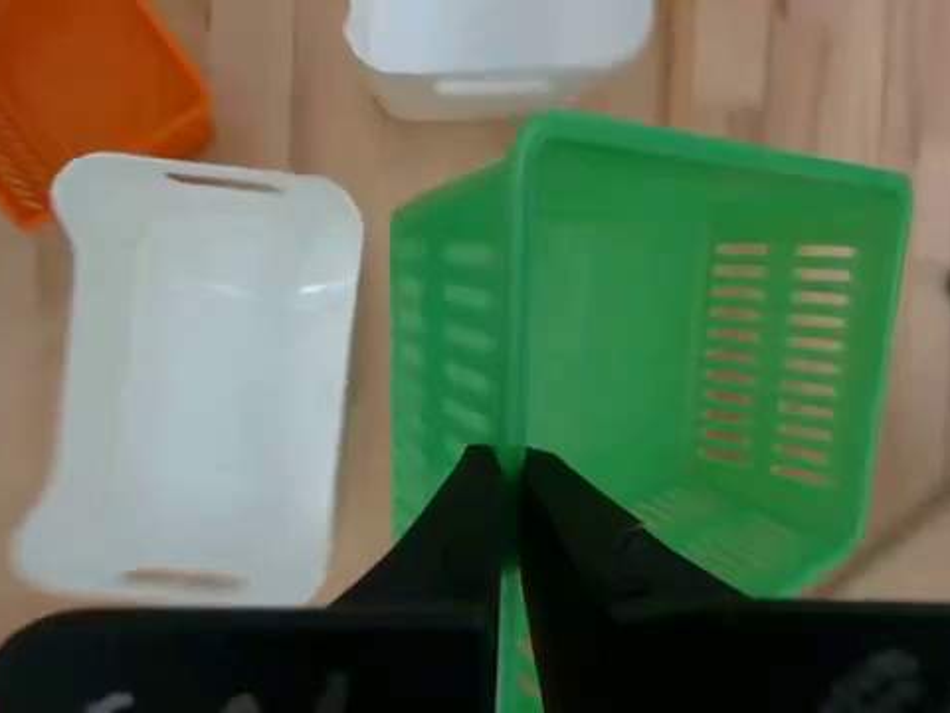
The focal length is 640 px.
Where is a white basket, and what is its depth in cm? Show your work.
Pixel: (183, 515)
Edge pixels: (66, 372), (342, 401)
Size in the image = sqrt((342 - 66)^2 + (401 - 372)^2) = 278 px
Real size ≈ 14.1 cm
Depth = focal length * real size / size in the image = 640 * 14.1 / 278 = 32.5 cm
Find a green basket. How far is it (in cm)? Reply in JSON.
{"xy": [644, 276], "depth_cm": 19.9}
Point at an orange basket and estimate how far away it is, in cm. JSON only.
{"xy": [54, 80], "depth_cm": 35.5}
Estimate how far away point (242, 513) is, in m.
0.360
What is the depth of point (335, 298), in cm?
36.3
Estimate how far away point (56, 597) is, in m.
0.361
